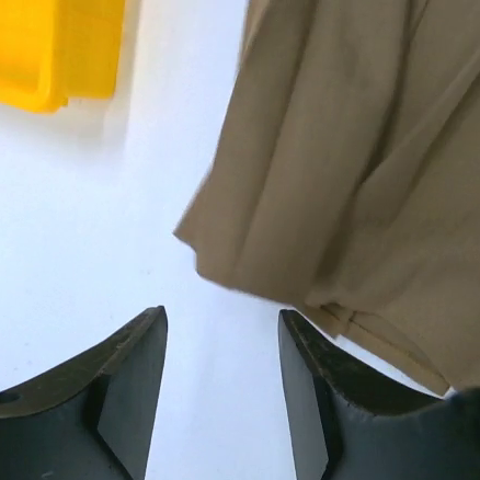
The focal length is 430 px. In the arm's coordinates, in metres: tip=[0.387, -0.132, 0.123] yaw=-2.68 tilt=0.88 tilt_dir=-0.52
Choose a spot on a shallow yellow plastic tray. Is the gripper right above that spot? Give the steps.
Shallow yellow plastic tray: at (23, 54)
Going straight down, the gripper lands at: (326, 271)
Gap right in the picture ≈ -0.256 m
Gap up in the picture ≈ 0.148 m
Picture right, in the arm's axes = (cos(yaw), sin(yaw)) = (cos(-2.68), sin(-2.68)) = (-0.895, -0.445)
Picture up, in the arm's axes = (-sin(yaw), cos(yaw)) = (0.445, -0.895)
Move = gap right × picture right + gap up × picture up = -0.256 × (-0.895, -0.445) + 0.148 × (0.445, -0.895) = (0.295, -0.019) m
Goal = tip + move = (0.387, -0.132) + (0.295, -0.019) = (0.682, -0.151) m
Length of the move = √(0.295² + (-0.019)²) = 0.296 m
Lined up (within 0.02 m)? 0.296 ≥ 0.02, so no
